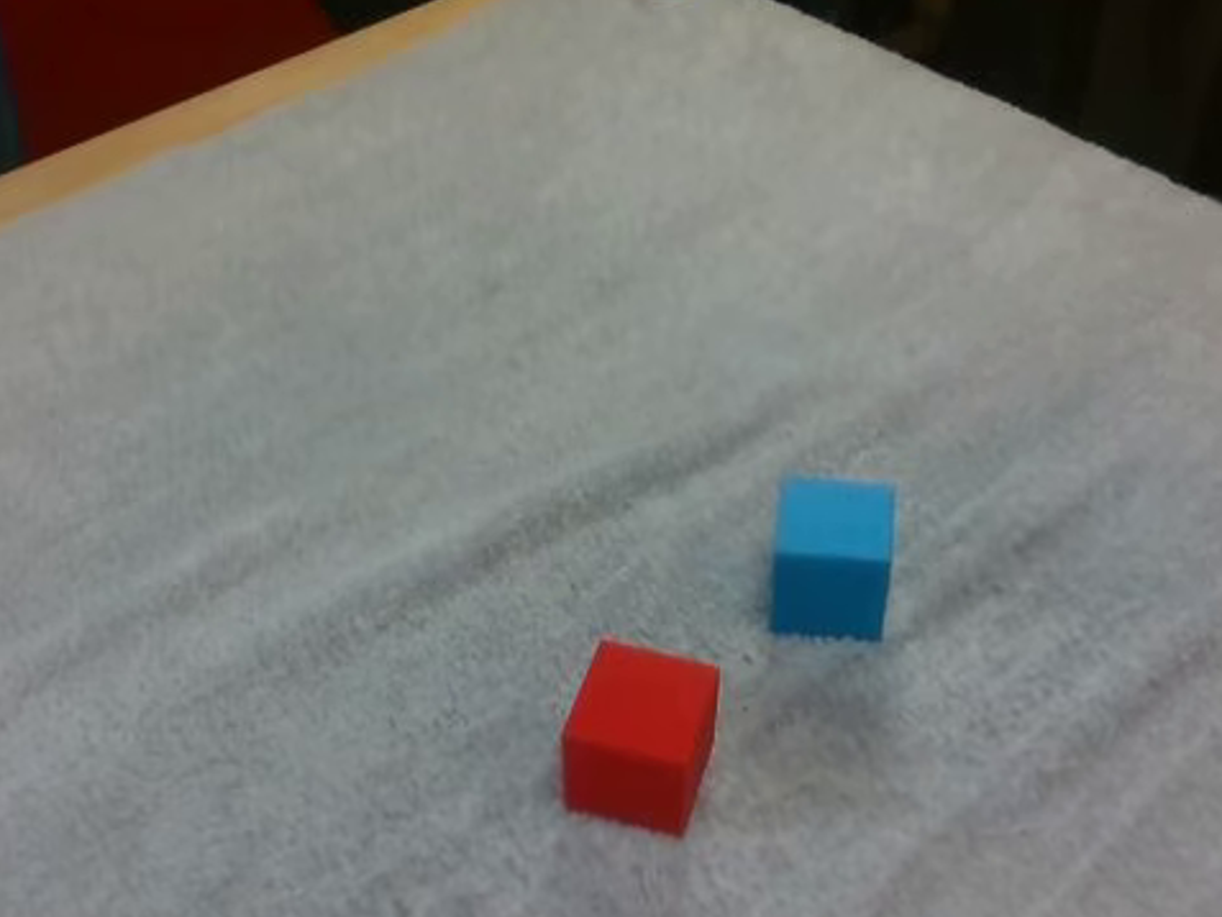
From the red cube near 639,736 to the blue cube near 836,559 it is 9.8 centimeters.
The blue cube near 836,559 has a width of 3.9 centimeters.
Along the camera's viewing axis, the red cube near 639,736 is 45.3 centimeters out.
